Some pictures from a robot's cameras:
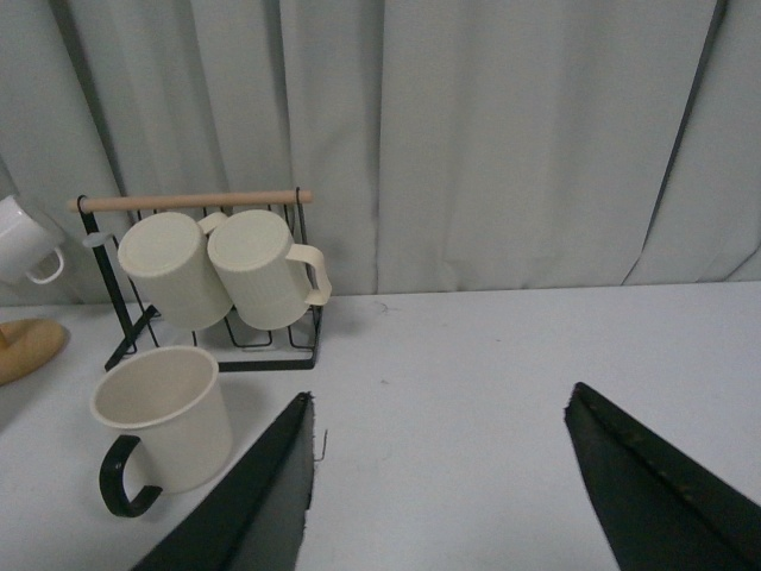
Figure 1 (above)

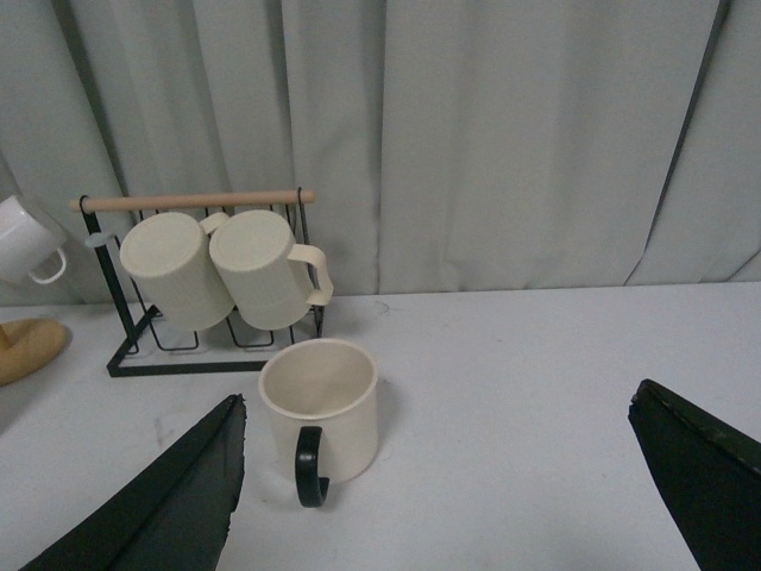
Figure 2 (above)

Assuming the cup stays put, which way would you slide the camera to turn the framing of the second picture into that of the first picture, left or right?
right
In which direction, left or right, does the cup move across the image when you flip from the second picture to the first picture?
left
